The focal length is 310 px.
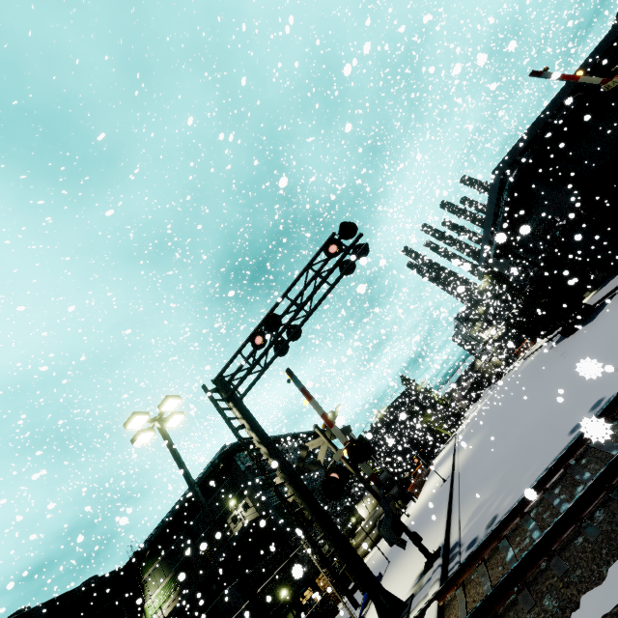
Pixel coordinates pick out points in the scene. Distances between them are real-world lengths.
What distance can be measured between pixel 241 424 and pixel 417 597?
6803 millimetres

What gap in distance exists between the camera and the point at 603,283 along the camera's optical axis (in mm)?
26734

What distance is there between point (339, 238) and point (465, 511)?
433 inches

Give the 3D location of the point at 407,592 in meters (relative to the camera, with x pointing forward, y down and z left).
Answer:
(8.79, 8.06, -2.82)

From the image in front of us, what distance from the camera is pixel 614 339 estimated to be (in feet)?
37.3

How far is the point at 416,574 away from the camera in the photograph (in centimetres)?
942

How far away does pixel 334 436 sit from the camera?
11188 mm

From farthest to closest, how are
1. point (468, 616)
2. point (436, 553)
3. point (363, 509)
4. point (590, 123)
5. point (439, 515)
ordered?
1. point (363, 509)
2. point (590, 123)
3. point (439, 515)
4. point (436, 553)
5. point (468, 616)

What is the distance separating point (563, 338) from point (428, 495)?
16.7m

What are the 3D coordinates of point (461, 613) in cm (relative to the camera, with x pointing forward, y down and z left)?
(565, 557, -278)

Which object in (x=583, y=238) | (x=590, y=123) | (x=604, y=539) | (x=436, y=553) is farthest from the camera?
(x=583, y=238)

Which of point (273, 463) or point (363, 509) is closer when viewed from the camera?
point (273, 463)

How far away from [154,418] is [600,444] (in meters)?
13.6

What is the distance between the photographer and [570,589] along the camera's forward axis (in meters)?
3.93

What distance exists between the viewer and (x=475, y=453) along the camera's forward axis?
64.6ft

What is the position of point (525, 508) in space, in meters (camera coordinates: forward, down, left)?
(6.38, 4.12, -4.48)

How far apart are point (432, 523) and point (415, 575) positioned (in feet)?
14.1

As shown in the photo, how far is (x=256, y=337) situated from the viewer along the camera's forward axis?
36.1ft

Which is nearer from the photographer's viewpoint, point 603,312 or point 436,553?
point 436,553

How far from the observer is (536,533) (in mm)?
5508

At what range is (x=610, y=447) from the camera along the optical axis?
5.55 meters

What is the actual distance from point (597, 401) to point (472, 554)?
5.29 meters

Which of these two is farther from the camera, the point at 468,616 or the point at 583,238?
the point at 583,238
